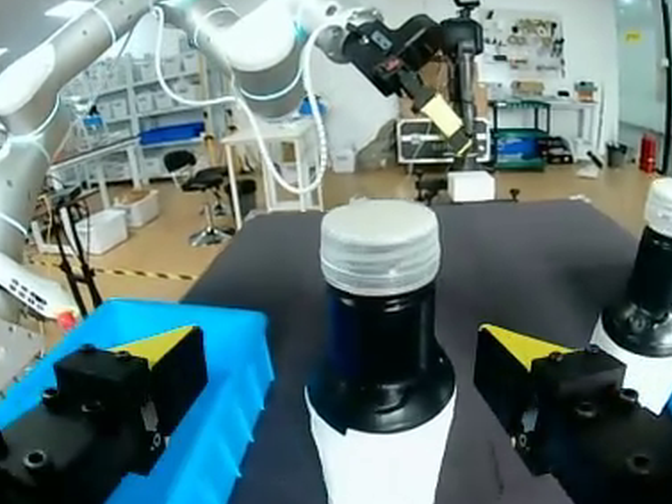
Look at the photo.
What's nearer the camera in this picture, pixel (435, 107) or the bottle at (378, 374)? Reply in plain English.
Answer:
Looks like the bottle at (378, 374).
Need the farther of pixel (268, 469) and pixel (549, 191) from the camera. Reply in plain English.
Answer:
Pixel (549, 191) is farther.
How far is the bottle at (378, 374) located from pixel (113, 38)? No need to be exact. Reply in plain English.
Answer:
It's about 72cm.
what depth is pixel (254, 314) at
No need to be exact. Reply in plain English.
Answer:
Estimated at 29cm.
